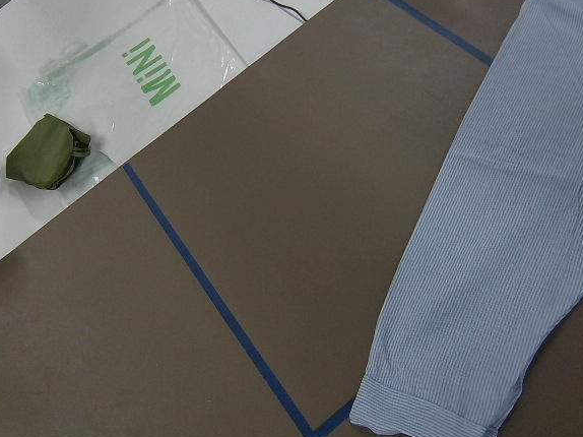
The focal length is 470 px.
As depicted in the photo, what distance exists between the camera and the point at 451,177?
48.6 cm

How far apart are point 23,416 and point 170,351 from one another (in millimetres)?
174

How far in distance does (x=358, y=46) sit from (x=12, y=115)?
2.132 ft

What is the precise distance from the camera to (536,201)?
0.454m

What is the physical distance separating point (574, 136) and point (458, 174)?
4.61 inches

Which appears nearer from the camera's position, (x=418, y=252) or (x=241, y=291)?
(x=418, y=252)

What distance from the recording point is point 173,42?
0.829 meters

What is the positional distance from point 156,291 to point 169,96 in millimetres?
389

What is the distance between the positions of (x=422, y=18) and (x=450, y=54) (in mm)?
68

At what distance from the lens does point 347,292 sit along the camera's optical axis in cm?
46.4

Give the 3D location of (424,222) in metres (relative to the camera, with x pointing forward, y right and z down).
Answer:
(0.474, 0.132, 0.004)

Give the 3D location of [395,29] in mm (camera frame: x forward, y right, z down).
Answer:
(585, 129, -233)

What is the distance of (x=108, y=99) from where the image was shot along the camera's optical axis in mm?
811

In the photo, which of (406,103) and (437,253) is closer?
(437,253)

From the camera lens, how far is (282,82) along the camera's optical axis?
59.5cm

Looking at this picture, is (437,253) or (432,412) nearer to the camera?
(432,412)

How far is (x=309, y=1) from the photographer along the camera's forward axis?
2.588 ft

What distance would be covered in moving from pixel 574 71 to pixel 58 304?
24.53 inches

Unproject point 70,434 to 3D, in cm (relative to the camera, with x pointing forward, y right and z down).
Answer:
(47.5, -22.3, 21.8)

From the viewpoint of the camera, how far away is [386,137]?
0.526 metres

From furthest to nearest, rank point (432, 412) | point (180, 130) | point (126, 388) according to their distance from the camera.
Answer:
1. point (180, 130)
2. point (126, 388)
3. point (432, 412)

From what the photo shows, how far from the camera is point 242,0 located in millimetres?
831

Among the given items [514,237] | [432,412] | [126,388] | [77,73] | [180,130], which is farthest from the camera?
[77,73]
